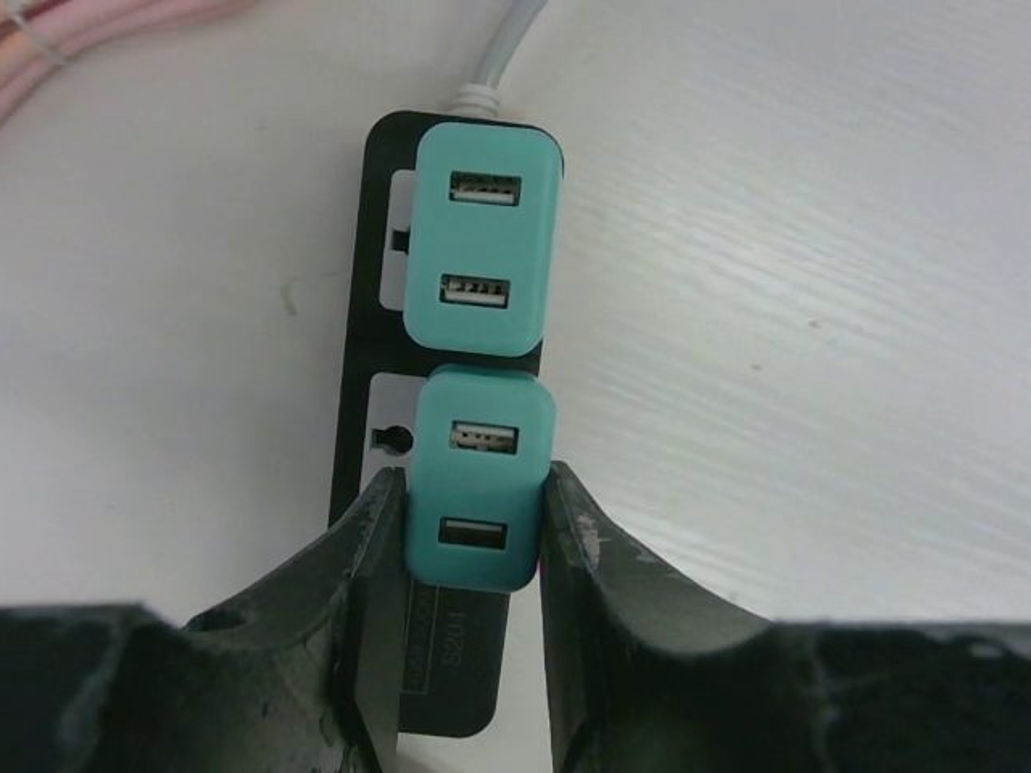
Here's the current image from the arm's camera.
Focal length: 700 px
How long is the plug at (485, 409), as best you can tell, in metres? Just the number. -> 0.041
